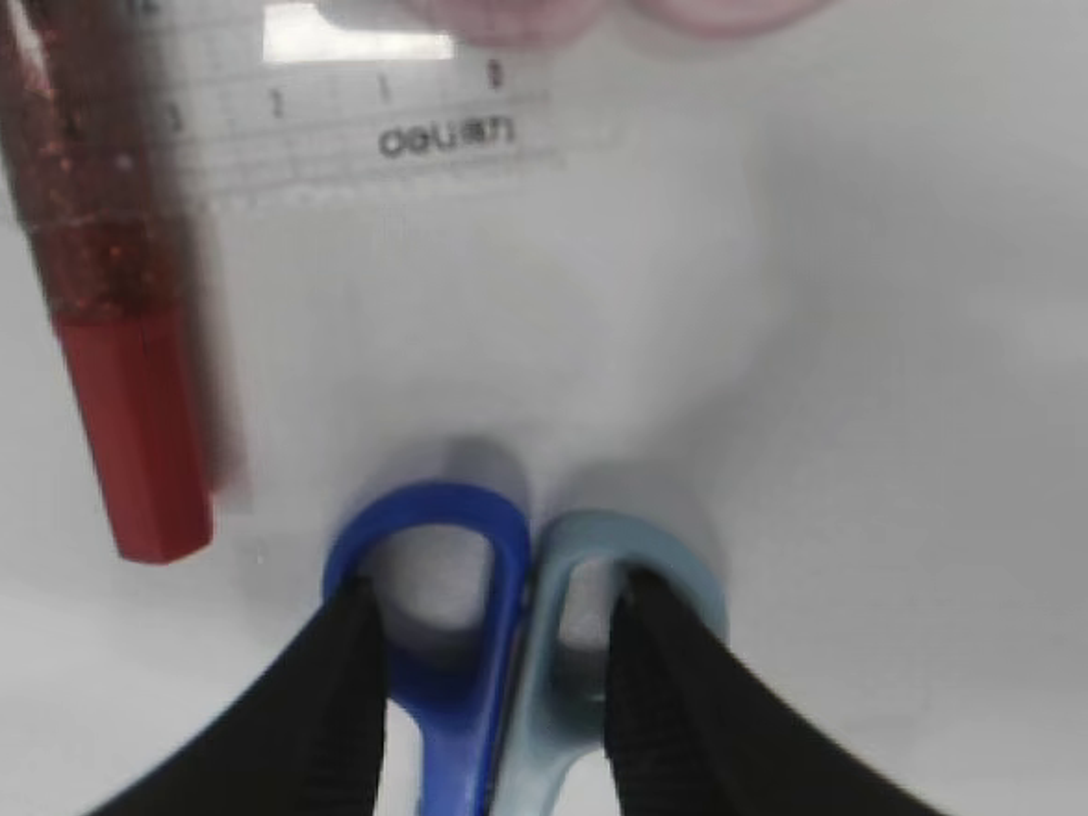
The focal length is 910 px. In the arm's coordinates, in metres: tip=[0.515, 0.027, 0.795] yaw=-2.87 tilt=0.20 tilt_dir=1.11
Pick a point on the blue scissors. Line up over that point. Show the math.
Blue scissors: at (505, 798)
Spot straight below the gripper: (490, 601)
Error right in the image ≈ 0.004 m
Error up in the image ≈ -0.032 m
Image right, in the arm's axes = (cos(yaw), sin(yaw)) = (cos(-2.87), sin(-2.87)) = (-0.963, -0.268)
Image up, in the arm's axes = (-sin(yaw), cos(yaw)) = (0.268, -0.963)
Move = error right · image right + error up · image up = 0.004 · (-0.963, -0.268) + (-0.032) · (0.268, -0.963) = (-0.012, 0.030) m
New position = tip + move = (0.515, 0.027) + (-0.012, 0.030) = (0.503, 0.057) m
Length of the move = √((-0.012)² + 0.030²) = 0.032 m
Lined up to begin with (within 0.02 m)? 0.032 ≥ 0.02, so no
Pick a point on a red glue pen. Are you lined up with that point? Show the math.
Red glue pen: at (56, 60)
Spot straight below the gripper: (490, 601)
Error right in the image ≈ -0.039 m
Error up in the image ≈ 0.069 m
Image right, in the arm's axes = (cos(yaw), sin(yaw)) = (cos(-2.87), sin(-2.87)) = (-0.963, -0.268)
Image up, in the arm's axes = (-sin(yaw), cos(yaw)) = (0.268, -0.963)
Move = error right · image right + error up · image up = -0.039 · (-0.963, -0.268) + 0.069 · (0.268, -0.963) = (0.056, -0.056) m
New position = tip + move = (0.515, 0.027) + (0.056, -0.056) = (0.571, -0.029) m
Length of the move = √(0.056² + (-0.056)²) = 0.079 m
Lined up (within 0.02 m)? 0.079 ≥ 0.02, so no
